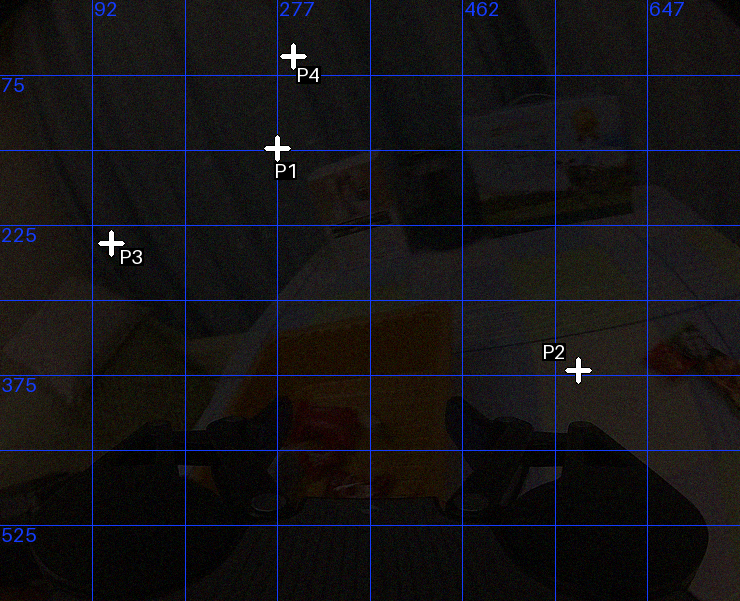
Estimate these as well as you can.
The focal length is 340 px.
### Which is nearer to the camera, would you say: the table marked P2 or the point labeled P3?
the table marked P2

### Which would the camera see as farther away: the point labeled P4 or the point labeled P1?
the point labeled P1

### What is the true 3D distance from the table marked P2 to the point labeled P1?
~78.9 cm

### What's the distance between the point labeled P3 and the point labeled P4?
~96.2 cm

